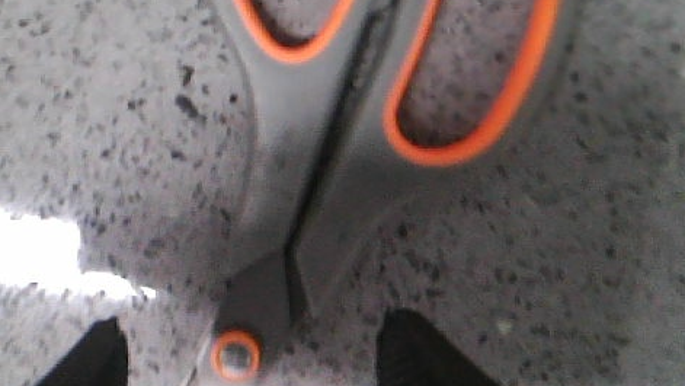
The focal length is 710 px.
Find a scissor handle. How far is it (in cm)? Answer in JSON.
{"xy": [378, 168], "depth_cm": 14.2}
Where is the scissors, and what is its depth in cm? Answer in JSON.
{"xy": [327, 169], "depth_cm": 14.5}
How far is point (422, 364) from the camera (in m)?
0.094
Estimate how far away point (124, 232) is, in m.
0.157
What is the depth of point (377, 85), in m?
0.141
